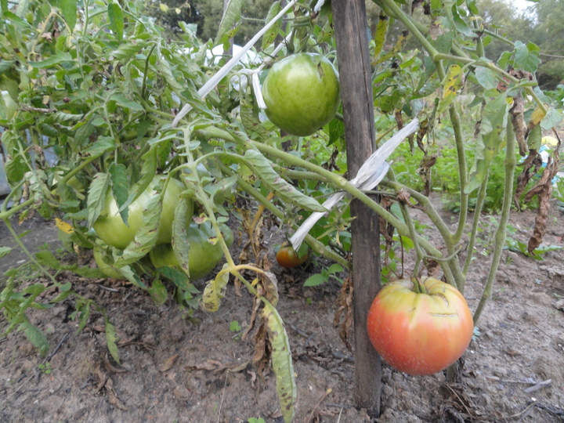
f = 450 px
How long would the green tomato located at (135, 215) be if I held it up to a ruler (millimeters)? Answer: 95mm
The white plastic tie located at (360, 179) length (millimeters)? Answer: 166mm
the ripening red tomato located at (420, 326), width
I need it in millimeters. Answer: 90mm
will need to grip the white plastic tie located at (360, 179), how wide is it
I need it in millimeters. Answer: 19mm
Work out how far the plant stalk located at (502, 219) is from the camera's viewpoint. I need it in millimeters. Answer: 473mm
